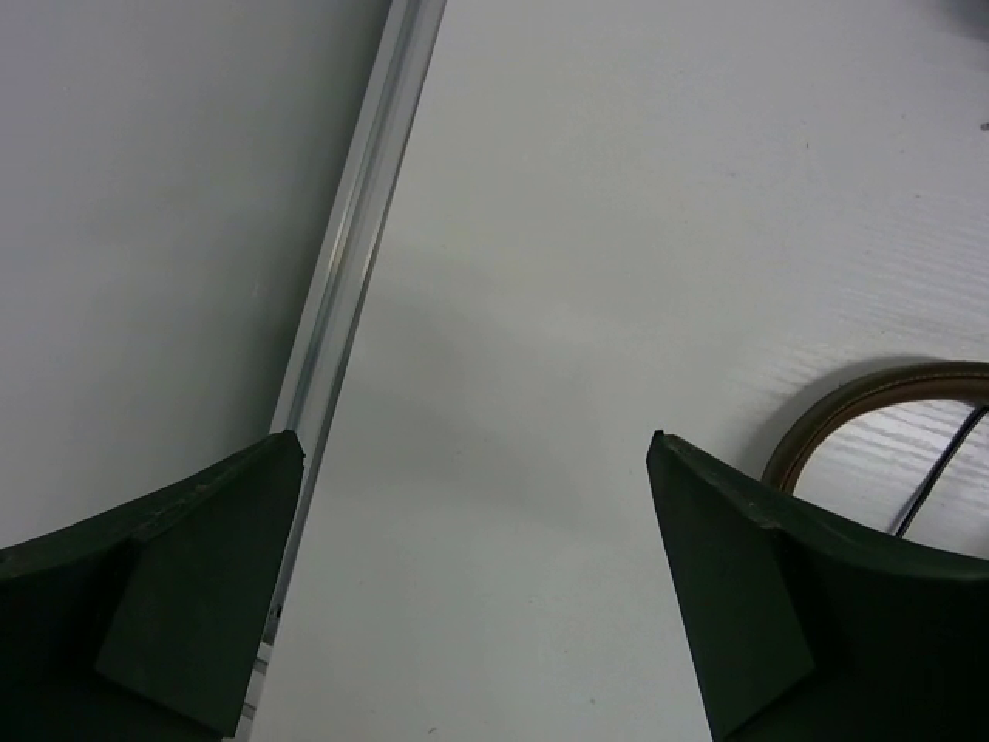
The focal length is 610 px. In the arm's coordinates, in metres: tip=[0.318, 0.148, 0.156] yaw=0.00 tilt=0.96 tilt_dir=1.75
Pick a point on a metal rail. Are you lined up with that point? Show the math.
Metal rail: at (348, 263)
Where the gripper would land, going straight down: (561, 428)
Gap right in the picture ≈ -0.114 m
Gap up in the picture ≈ 0.089 m
Picture right, in the arm's axes = (cos(yaw), sin(yaw)) = (cos(0.00), sin(0.00)) = (1.000, 0.000)
Picture up, in the arm's axes = (-sin(yaw), cos(yaw)) = (0.000, 1.000)
Move = gap right × picture right + gap up × picture up = -0.114 × (1.000, 0.000) + 0.089 × (0.000, 1.000) = (-0.114, 0.089) m
Target = tip + move = (0.318, 0.148) + (-0.114, 0.089) = (0.204, 0.237) m
Length of the move = √((-0.114)² + 0.089²) = 0.145 m
Lined up (within 0.02 m)? 0.145 ≥ 0.02, so no
